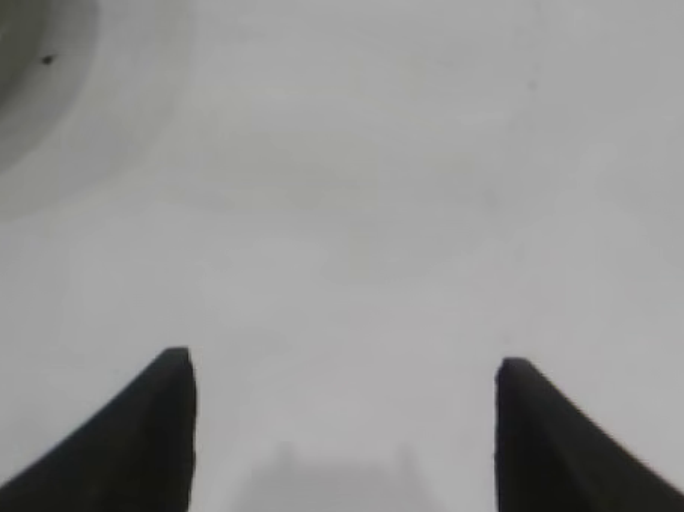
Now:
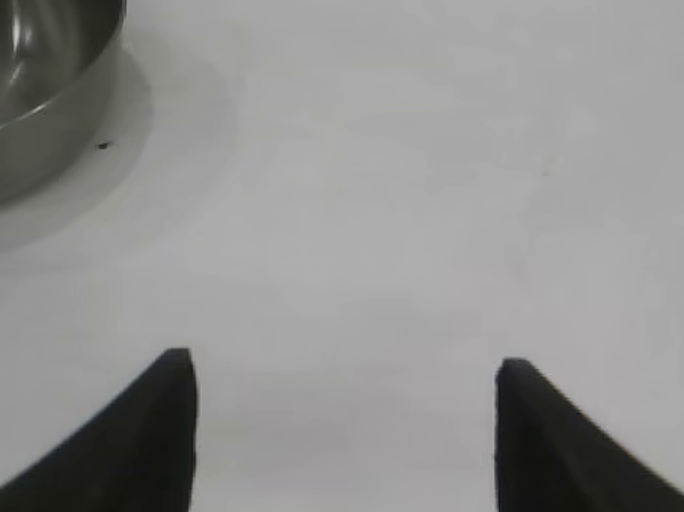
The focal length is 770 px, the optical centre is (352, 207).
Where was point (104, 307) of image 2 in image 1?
[66, 260]
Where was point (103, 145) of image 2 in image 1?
[46, 59]
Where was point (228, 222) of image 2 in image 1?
[187, 155]
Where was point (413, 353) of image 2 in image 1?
[375, 304]
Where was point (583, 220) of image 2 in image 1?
[558, 146]
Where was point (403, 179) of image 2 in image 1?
[371, 98]
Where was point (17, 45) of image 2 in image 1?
out of view
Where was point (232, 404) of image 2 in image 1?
[199, 363]
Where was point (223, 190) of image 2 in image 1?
[180, 115]
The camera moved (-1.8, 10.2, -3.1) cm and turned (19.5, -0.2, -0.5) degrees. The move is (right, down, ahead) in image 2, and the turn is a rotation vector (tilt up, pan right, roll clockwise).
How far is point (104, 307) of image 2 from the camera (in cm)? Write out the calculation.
In image 1: (66, 260)
Lens distortion: small
With the camera's turn undone = (66, 260) rotated by (-19.5, 0.2, 0.5) degrees = (43, 538)
Shift in y = 538 − 307 = 231 px
Pixels from centre = 538 − 207 = 331 px
Depth = (focal length × move down − pixels from centre × move ahead) ÷ shift = (770 × 10.2 − 331 × (-3.1)) ÷ 231 = (7854 − (-1026.1)) ÷ 231 = 8880.1 ÷ 231 = 38.4 cm
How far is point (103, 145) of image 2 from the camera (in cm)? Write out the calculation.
In image 1: (46, 59)
Lens distortion: small
With the camera's turn undone = (46, 59) rotated by (-19.5, 0.2, 0.5) degrees = (51, 321)
Shift in y = 321 − 145 = 176 px
Pixels from centre = 321 − 207 = 114 px
Depth = (focal length × move down − pixels from centre × move ahead) ÷ shift = (770 × 10.2 − 114 × (-3.1)) ÷ 176 = (7854 − (-353.4)) ÷ 176 = 8207.4 ÷ 176 = 46.6 cm
